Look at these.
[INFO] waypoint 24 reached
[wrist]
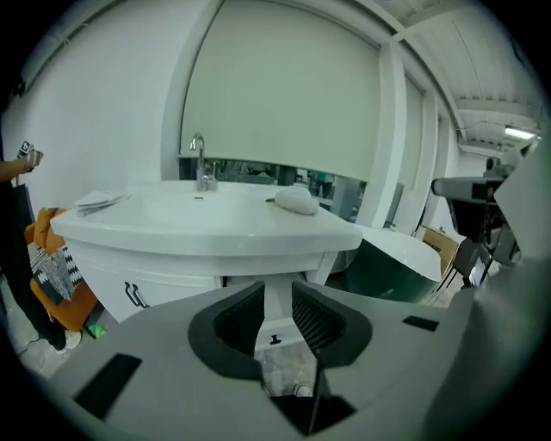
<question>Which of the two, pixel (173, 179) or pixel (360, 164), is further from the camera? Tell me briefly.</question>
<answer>Looks like pixel (360, 164).</answer>
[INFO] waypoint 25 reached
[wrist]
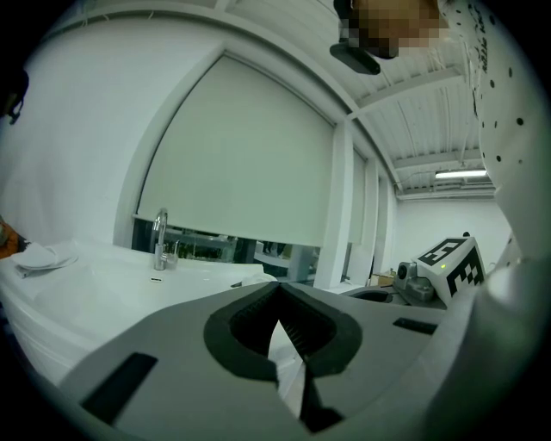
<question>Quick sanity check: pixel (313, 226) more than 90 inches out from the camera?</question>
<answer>No.</answer>
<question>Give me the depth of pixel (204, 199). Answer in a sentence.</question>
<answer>Its depth is about 29.2 inches.</answer>
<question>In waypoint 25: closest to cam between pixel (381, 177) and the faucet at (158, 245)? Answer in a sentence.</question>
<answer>The faucet at (158, 245) is in front.</answer>
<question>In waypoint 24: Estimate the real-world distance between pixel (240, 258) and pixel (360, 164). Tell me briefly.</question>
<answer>Straight line: 47.9 inches.</answer>
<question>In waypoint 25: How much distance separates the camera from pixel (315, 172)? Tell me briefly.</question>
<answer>Around 50.1 inches.</answer>
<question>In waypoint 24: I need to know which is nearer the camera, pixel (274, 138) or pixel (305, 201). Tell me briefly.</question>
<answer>Pixel (305, 201), by the look of it.</answer>
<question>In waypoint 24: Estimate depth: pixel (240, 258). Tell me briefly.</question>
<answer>Looks like 11.2 inches.</answer>
